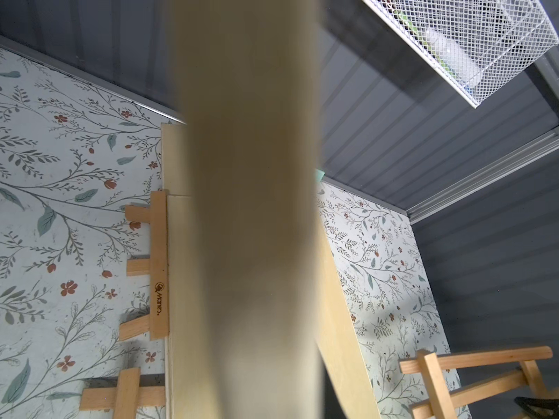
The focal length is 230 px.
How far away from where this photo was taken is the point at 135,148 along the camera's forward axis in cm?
42.5

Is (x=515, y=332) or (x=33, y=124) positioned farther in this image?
(x=515, y=332)

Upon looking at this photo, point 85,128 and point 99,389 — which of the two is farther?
point 85,128

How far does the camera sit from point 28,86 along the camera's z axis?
1.258 feet

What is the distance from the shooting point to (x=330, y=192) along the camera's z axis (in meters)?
0.642

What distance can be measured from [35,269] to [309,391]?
37.8cm

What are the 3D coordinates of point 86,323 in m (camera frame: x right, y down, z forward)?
(-0.233, 0.130, 0.293)

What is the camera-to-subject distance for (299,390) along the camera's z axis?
6.9 centimetres

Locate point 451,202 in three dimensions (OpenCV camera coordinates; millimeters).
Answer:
(562, -22, 743)

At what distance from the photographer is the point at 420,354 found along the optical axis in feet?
1.202

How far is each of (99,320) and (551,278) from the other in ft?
2.850

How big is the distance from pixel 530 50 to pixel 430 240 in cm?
58.6

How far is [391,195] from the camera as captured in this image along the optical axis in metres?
0.778

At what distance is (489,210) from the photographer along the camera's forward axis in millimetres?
648

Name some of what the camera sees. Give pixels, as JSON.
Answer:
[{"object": "blurred tan band", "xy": [250, 217]}]

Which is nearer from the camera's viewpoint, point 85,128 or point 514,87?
point 85,128

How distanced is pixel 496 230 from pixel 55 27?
1053 millimetres

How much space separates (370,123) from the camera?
0.549 meters
